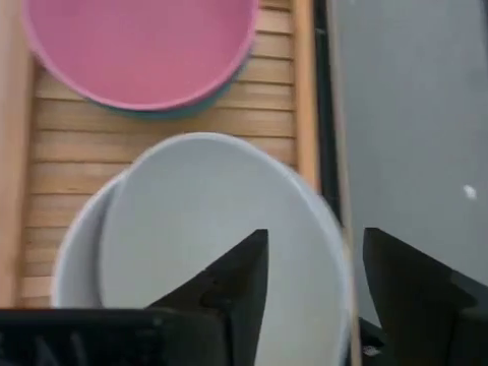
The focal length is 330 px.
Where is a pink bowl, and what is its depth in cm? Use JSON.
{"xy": [144, 54], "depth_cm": 25.1}
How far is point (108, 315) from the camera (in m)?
0.035
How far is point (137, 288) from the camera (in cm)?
19.9
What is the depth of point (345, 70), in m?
1.274
